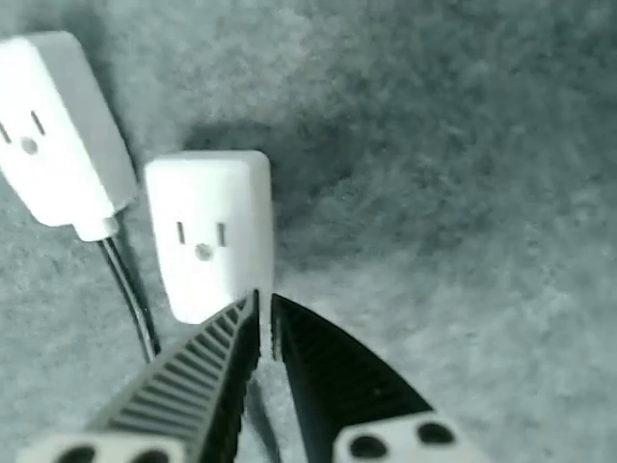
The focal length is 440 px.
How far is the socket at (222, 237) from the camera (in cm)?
14.5
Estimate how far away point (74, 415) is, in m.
0.215
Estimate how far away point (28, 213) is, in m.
0.176
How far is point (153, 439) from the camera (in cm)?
7.6
